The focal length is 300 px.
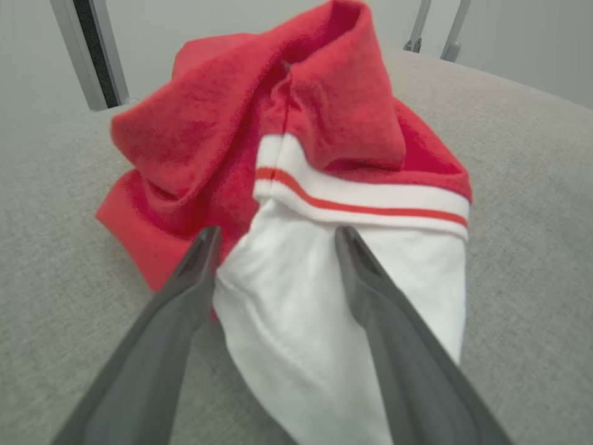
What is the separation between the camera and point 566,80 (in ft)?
2.693

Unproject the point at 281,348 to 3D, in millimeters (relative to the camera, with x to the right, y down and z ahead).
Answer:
(-4, 35, 84)

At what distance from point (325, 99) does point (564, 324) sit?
0.154 metres

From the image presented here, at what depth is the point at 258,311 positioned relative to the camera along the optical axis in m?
0.085

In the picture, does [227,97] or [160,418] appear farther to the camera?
[227,97]

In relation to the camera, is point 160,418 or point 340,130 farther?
point 340,130

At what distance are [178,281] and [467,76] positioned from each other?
1.496 feet

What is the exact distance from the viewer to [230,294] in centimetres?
8.7

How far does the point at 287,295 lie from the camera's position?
0.089 meters

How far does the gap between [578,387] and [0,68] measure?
0.671 metres

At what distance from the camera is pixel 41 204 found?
16.9 centimetres

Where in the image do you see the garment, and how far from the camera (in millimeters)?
[325, 112], 95 millimeters

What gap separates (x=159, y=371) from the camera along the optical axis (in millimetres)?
62

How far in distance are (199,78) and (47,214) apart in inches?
5.41

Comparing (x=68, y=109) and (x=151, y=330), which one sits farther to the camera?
(x=68, y=109)

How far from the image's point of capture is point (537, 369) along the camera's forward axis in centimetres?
12.7

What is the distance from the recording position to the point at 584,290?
0.158 m

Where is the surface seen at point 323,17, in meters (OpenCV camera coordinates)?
(0.009, -0.066, 0.095)
